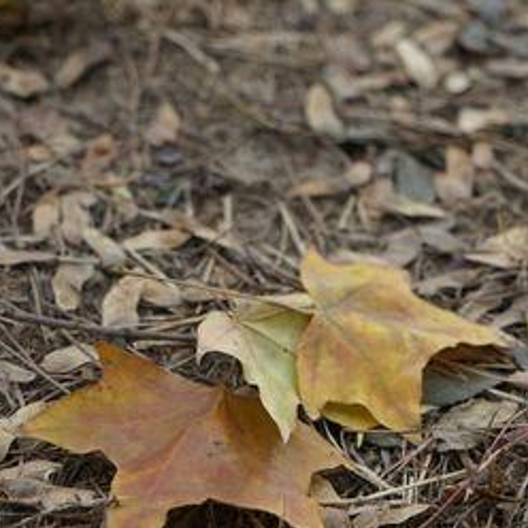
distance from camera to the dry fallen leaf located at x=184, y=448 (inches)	27.1
